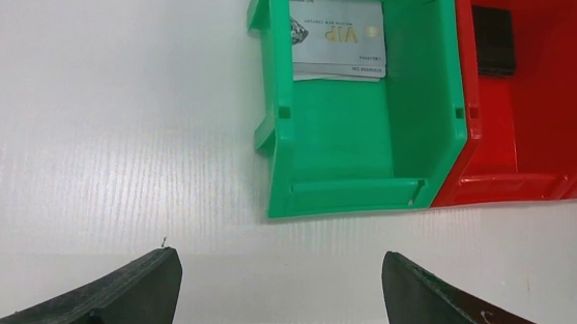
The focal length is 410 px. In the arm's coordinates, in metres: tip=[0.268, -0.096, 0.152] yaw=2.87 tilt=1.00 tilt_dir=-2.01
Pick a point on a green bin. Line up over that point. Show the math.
Green bin: at (350, 182)
Where the gripper would land: (232, 248)
Gap right in the picture ≈ 0.070 m
Gap up in the picture ≈ 0.043 m
Picture right, in the arm's axes = (cos(yaw), sin(yaw)) = (cos(2.87), sin(2.87)) = (-0.963, 0.268)
Picture up, in the arm's axes = (-sin(yaw), cos(yaw)) = (-0.268, -0.963)
Move = gap right × picture right + gap up × picture up = 0.070 × (-0.963, 0.268) + 0.043 × (-0.268, -0.963) = (-0.079, -0.023) m
Goal = tip + move = (0.268, -0.096) + (-0.079, -0.023) = (0.189, -0.119) m
Distance to move = √((-0.079)² + (-0.023)²) = 0.082 m
Lined up before moving (within 0.02 m)? 0.082 ≥ 0.02, so no
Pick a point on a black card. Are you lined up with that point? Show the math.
Black card: at (494, 39)
Where the gripper would land: (232, 248)
Gap right in the picture ≈ 0.212 m
Gap up in the picture ≈ 0.176 m
Picture right, in the arm's axes = (cos(yaw), sin(yaw)) = (cos(2.87), sin(2.87)) = (-0.963, 0.268)
Picture up, in the arm's axes = (-sin(yaw), cos(yaw)) = (-0.268, -0.963)
Move = gap right × picture right + gap up × picture up = 0.212 × (-0.963, 0.268) + 0.176 × (-0.268, -0.963) = (-0.251, -0.113) m
Goal = tip + move = (0.268, -0.096) + (-0.251, -0.113) = (0.017, -0.209) m
Distance to move = √((-0.251)² + (-0.113)²) = 0.275 m
Lined up (within 0.02 m)? 0.275 ≥ 0.02, so no
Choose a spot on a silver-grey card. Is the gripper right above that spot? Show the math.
Silver-grey card: at (337, 37)
Where the gripper would land: (232, 248)
Gap right in the picture ≈ 0.074 m
Gap up in the picture ≈ 0.161 m
Picture right, in the arm's axes = (cos(yaw), sin(yaw)) = (cos(2.87), sin(2.87)) = (-0.963, 0.268)
Picture up, in the arm's axes = (-sin(yaw), cos(yaw)) = (-0.268, -0.963)
Move = gap right × picture right + gap up × picture up = 0.074 × (-0.963, 0.268) + 0.161 × (-0.268, -0.963) = (-0.114, -0.135) m
Goal = tip + move = (0.268, -0.096) + (-0.114, -0.135) = (0.154, -0.231) m
Distance to move = √((-0.114)² + (-0.135)²) = 0.177 m
Lined up (within 0.02 m)? 0.177 ≥ 0.02, so no
